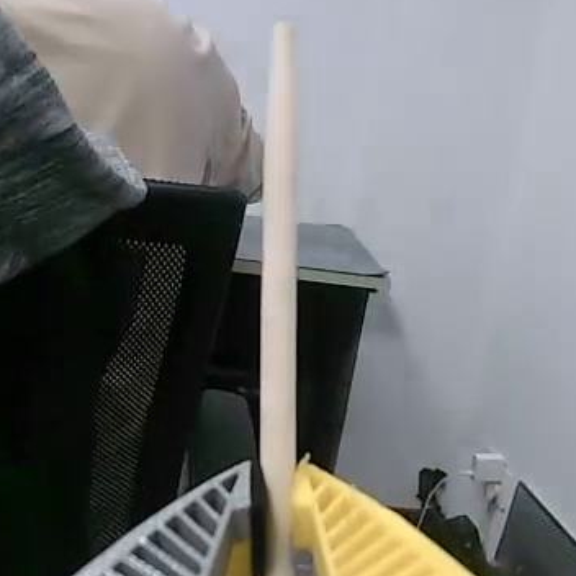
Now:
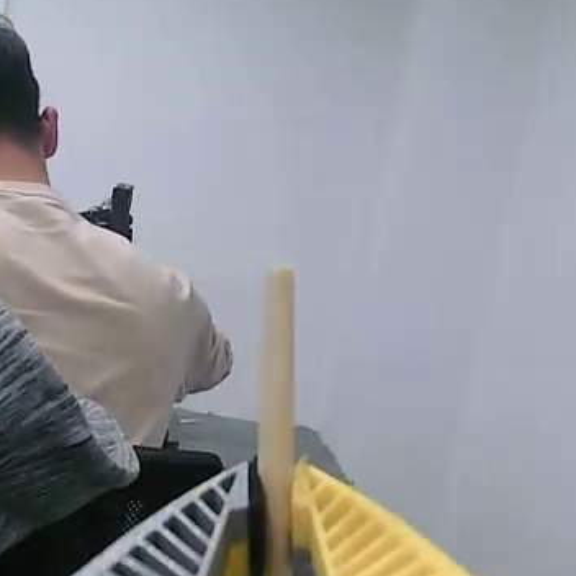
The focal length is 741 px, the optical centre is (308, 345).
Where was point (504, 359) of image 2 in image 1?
[555, 127]
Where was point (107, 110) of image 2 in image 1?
out of view
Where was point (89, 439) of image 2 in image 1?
[72, 129]
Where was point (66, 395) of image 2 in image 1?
[35, 66]
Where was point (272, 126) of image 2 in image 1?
out of view
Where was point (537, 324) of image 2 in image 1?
out of view
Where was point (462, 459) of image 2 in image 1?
[503, 241]
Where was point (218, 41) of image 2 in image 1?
out of view
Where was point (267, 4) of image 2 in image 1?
out of view
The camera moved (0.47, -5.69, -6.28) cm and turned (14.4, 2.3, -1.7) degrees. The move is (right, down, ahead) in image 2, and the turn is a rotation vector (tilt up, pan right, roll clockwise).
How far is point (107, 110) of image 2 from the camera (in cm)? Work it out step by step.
Same point in image 1: out of view, so can't triangulate
Depth by eye ≈ 175.5 cm
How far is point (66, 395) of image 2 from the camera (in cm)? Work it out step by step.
Same point in image 1: (35, 66)
Lens distortion: small
Corrected for the turn = (35, 66) rotated by (-14.4, -2.3, 1.7) degrees = (24, 254)
Parallax in y = 254 − 395 = -141 px
Pixels from centre = 254 − 345 = -91 px
Depth = (focal length × move down − pixels from centre × move ahead) / parallax = (741 × (-5.69) − (-91) × (-6.28)) / (-141) = (-4216.29 − 571.48) / (-141) = -4787.77 / (-141) = 34.0 cm
